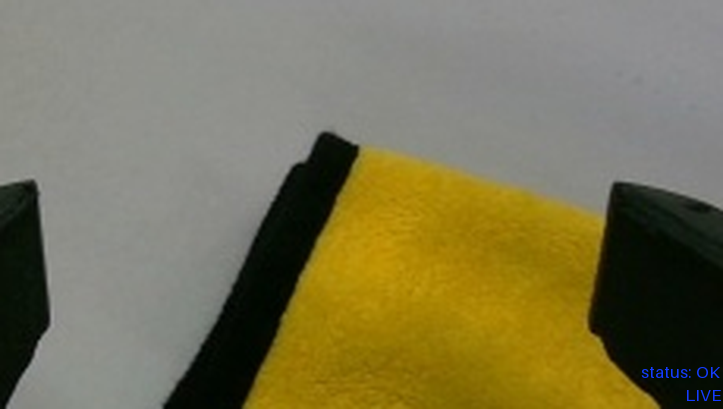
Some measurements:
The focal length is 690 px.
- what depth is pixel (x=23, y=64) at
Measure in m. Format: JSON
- {"value_m": 0.197}
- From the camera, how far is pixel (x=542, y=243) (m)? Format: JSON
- {"value_m": 0.167}
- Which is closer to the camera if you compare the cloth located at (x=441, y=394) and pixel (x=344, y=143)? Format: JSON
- {"value": "cloth located at (x=441, y=394)"}
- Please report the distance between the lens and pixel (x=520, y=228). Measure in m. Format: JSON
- {"value_m": 0.169}
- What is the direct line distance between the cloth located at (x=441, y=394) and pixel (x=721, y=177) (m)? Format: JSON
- {"value_m": 0.091}
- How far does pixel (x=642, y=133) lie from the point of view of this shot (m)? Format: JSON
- {"value_m": 0.188}
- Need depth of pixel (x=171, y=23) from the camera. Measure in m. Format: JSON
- {"value_m": 0.206}
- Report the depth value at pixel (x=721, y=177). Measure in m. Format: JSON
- {"value_m": 0.182}
